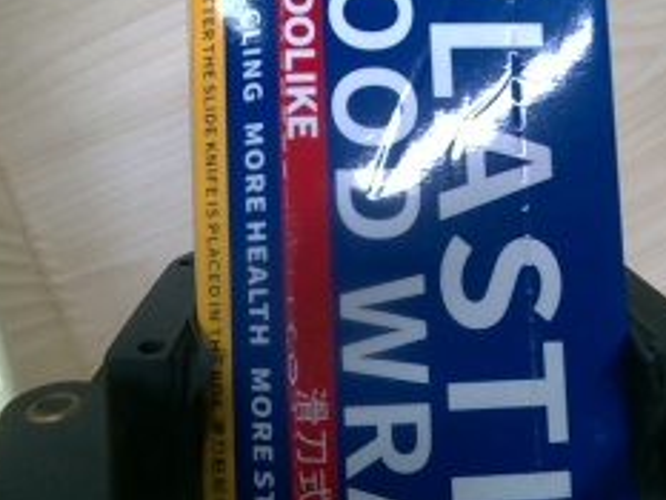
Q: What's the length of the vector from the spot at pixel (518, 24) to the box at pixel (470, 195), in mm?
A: approx 25 mm
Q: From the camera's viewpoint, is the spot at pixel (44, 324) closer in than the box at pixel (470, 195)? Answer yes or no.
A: no
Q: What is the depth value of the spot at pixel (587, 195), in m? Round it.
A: 0.08 m, roughly.
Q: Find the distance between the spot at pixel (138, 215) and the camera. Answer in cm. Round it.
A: I'd say 31 cm.
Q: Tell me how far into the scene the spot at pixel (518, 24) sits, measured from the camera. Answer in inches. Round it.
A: That's 3 in.
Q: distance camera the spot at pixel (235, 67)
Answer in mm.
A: Depth: 82 mm.
